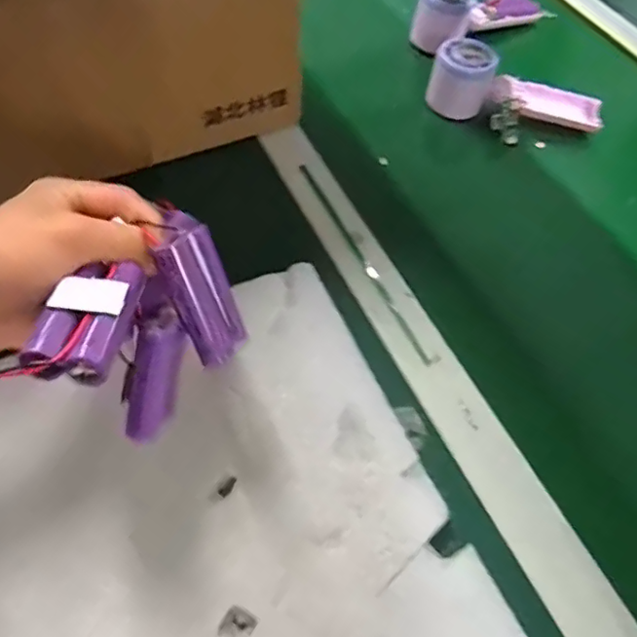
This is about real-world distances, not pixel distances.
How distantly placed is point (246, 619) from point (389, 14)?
2.474ft

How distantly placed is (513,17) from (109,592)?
2.258 feet

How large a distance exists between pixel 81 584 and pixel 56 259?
0.17 metres

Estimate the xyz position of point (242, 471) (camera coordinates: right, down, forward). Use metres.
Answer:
(-0.046, 0.092, 0.358)

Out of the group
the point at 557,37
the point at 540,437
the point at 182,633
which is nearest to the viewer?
the point at 182,633

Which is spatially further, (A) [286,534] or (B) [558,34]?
(B) [558,34]

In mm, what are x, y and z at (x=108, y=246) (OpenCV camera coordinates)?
(-101, -34, 286)

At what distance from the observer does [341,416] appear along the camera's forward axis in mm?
385

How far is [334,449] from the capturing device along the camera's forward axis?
1.216 feet

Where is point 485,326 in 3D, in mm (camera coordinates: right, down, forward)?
(174, 9, 622)

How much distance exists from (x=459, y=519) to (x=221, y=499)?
5.61 inches

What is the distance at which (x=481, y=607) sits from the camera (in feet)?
1.07

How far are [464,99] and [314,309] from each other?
293 mm

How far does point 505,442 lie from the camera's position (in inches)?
15.16

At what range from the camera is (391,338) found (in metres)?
0.44

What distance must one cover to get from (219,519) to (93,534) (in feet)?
0.23

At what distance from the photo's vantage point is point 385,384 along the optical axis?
40.8cm

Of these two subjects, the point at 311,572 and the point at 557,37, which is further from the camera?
the point at 557,37

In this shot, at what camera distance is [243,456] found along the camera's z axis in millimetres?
364

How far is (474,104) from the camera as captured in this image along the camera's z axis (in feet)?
1.93

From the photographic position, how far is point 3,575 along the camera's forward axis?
1.036 feet

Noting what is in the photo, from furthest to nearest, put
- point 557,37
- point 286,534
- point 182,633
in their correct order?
point 557,37, point 286,534, point 182,633
